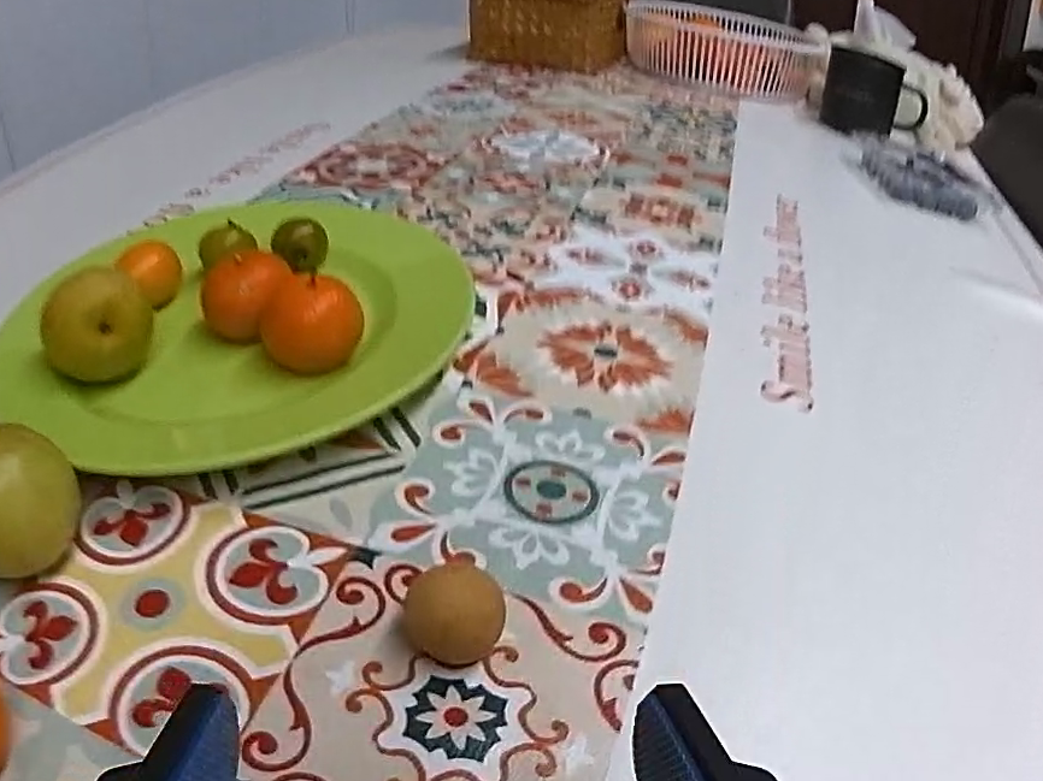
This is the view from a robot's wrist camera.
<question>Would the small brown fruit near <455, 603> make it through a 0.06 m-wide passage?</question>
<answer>yep</answer>
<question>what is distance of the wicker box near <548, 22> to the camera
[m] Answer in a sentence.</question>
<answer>The camera is separated from the wicker box near <548, 22> by 0.703 m.</answer>
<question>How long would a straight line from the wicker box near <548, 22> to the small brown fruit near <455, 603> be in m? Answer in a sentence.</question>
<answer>Measured point to point, the wicker box near <548, 22> and the small brown fruit near <455, 603> are 0.766 m apart.</answer>
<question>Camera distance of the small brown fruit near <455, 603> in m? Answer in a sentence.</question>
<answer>The estimated depth of the small brown fruit near <455, 603> from the camera is 0.190 m.</answer>
